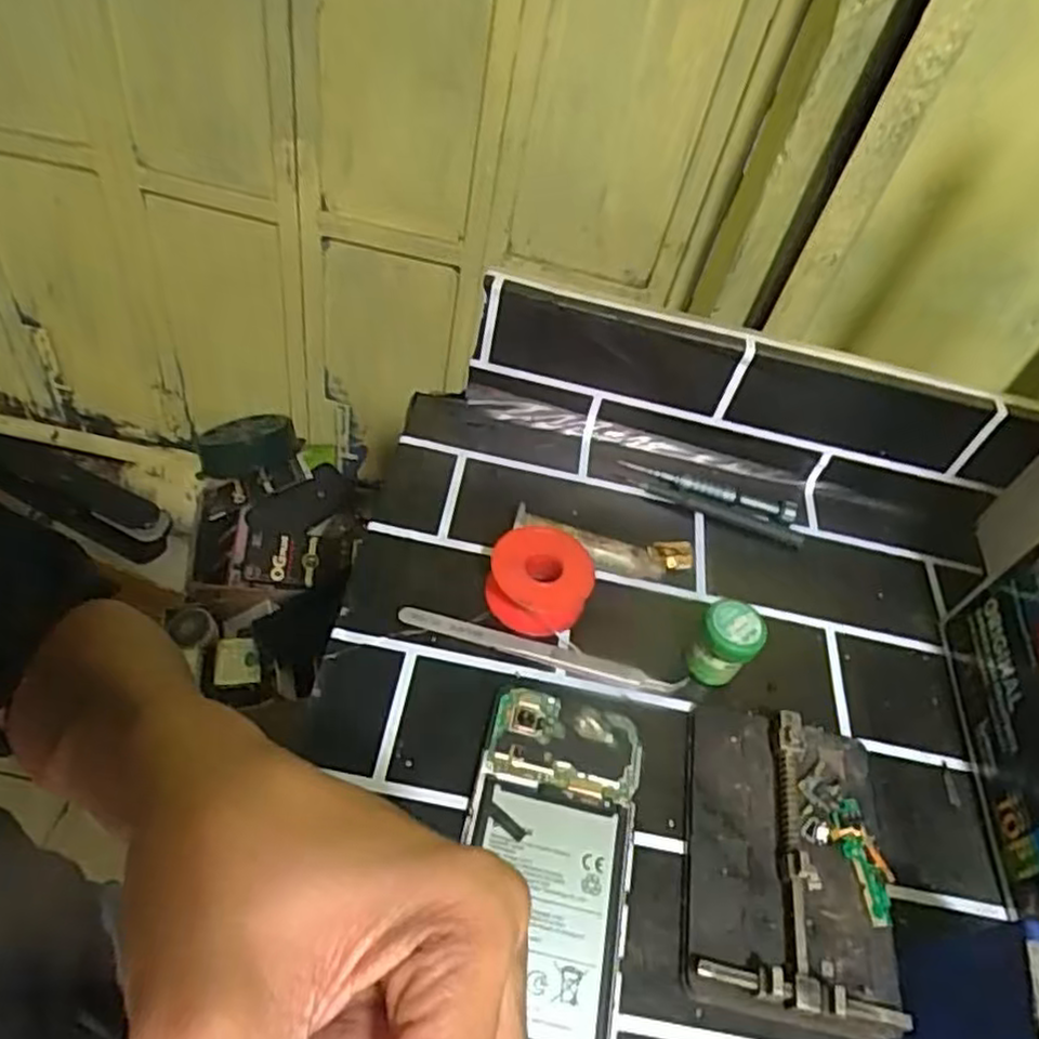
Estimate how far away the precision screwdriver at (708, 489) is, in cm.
48.4
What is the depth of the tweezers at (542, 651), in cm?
38.7
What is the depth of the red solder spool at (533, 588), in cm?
40.8
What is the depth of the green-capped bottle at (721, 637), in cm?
39.3
